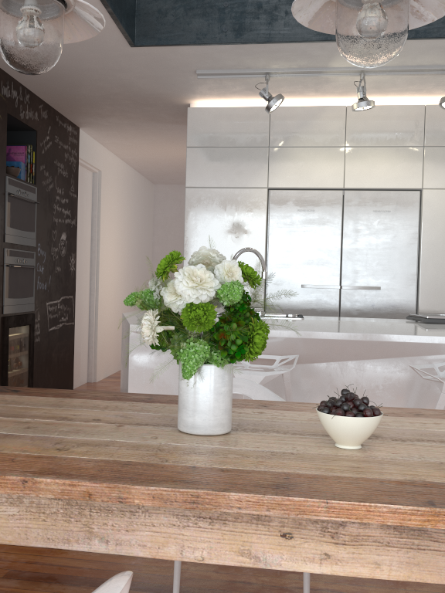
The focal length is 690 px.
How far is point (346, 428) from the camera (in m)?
1.495
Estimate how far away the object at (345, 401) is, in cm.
153.4
